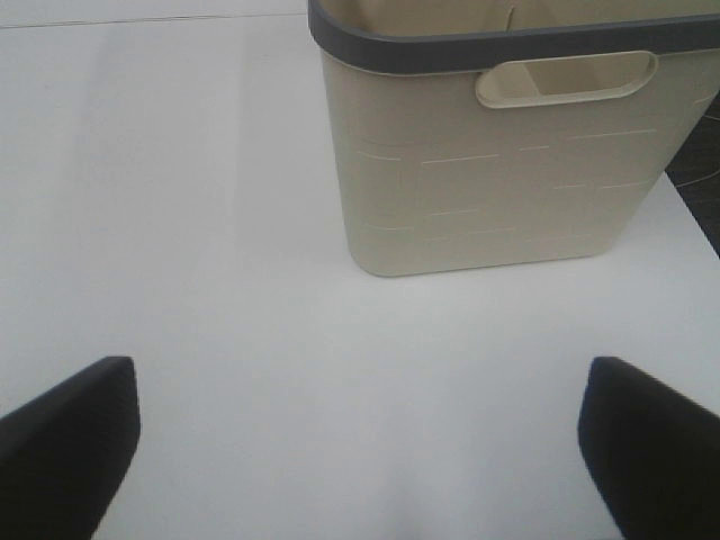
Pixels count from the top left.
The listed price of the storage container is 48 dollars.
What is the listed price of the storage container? The listed price is 48 dollars.
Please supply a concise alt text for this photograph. Beige bin on a white table
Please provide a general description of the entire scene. A beige plastic bin with a dark grey rim and a handle opening in its side stands on a smooth white surface. The surface in front of the bin is empty. Two dark gripper fingers are visible at the lower left and lower right corners of the image.
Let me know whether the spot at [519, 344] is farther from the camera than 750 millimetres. no
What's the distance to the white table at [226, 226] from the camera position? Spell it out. four hundred sixty-five millimetres
